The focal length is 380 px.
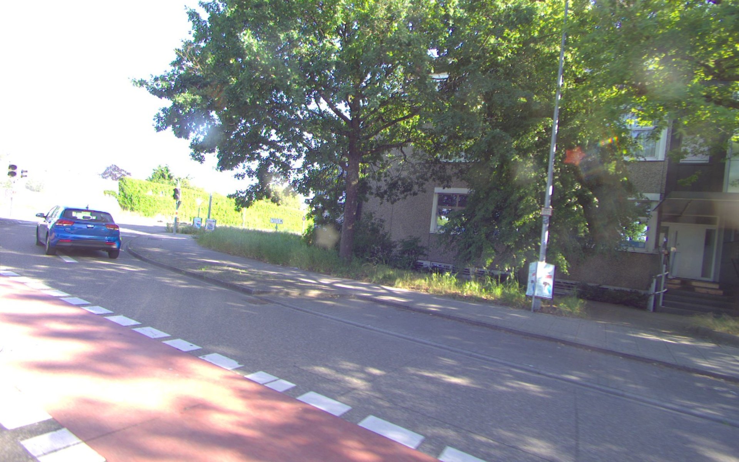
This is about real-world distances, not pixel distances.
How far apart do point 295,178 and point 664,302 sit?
14.9 meters

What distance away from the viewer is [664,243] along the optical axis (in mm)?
13990

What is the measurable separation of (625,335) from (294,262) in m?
10.2

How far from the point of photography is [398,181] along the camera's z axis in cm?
1932

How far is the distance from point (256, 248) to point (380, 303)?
7872 millimetres

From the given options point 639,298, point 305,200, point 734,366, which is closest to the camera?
point 734,366

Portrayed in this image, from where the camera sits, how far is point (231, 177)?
15152 mm

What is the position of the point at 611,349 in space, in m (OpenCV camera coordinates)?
(4.27, 1.85, 6.77)

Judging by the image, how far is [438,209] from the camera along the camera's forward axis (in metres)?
20.9

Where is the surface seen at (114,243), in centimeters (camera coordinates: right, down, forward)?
(-752, 7, 1112)

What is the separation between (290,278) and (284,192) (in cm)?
832

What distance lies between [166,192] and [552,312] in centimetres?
6694

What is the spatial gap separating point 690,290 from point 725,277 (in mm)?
1730

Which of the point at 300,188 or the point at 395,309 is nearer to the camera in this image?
the point at 395,309

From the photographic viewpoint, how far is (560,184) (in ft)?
37.4

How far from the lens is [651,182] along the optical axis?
15928 mm

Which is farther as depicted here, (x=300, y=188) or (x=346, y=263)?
(x=300, y=188)

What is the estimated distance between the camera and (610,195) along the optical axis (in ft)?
40.3

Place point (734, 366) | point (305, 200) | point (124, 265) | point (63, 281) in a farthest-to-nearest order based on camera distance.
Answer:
point (305, 200) → point (124, 265) → point (63, 281) → point (734, 366)

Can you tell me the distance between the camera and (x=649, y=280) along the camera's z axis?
15824 mm

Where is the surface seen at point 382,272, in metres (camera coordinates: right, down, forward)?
(0.35, 0.95, 12.24)

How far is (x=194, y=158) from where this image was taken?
14.7 meters

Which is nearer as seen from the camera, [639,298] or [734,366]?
[734,366]
